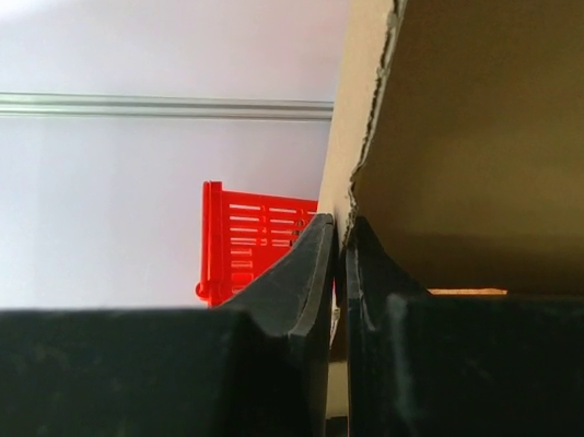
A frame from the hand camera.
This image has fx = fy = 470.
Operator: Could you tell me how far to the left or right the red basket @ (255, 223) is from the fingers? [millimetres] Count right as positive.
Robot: -99
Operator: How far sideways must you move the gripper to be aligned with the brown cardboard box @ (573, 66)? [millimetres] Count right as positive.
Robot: +83
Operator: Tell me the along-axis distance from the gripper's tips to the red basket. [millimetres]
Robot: 244
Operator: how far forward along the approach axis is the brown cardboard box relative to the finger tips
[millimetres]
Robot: 44
